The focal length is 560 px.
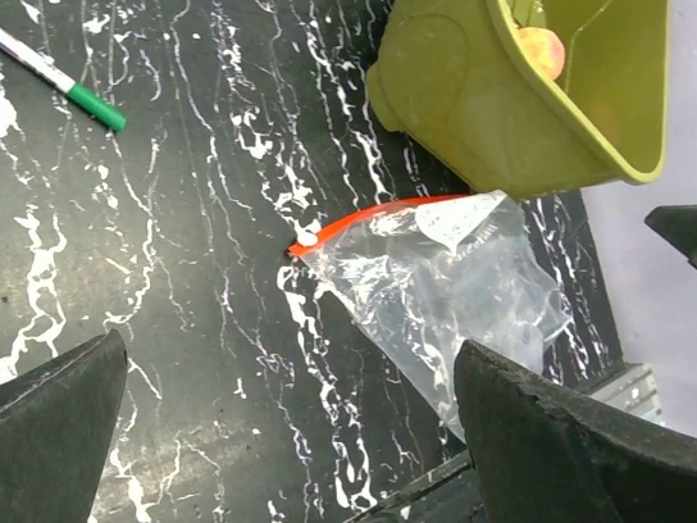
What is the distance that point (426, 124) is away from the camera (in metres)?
0.52

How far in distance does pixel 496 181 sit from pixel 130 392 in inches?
15.79

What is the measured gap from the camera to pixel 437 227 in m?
0.51

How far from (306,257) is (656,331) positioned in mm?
574

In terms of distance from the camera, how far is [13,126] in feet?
1.08

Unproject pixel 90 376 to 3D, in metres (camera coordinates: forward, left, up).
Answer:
(0.116, 0.057, -0.025)

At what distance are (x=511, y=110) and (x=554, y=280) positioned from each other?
295 millimetres

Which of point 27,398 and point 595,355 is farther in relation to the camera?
point 595,355

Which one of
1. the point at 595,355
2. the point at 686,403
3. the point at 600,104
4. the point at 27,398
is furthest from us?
the point at 686,403

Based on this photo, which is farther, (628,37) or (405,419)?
(628,37)

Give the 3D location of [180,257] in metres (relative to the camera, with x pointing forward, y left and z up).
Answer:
(0.388, 0.121, 0.003)

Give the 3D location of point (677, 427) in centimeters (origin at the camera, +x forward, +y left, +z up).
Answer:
(80.0, -45.0, -23.0)

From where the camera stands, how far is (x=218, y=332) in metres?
0.40

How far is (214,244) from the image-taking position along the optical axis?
0.41m

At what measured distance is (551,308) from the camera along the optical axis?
0.68 meters

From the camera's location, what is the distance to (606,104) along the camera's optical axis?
2.081 ft

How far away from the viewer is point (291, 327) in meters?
0.44

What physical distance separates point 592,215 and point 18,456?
2.694ft

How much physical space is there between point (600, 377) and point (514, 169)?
1.140ft

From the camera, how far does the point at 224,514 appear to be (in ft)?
1.23

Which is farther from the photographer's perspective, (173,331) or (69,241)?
(173,331)

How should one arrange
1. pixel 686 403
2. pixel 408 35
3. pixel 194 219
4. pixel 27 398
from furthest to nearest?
1. pixel 686 403
2. pixel 408 35
3. pixel 194 219
4. pixel 27 398

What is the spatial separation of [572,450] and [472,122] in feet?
1.47
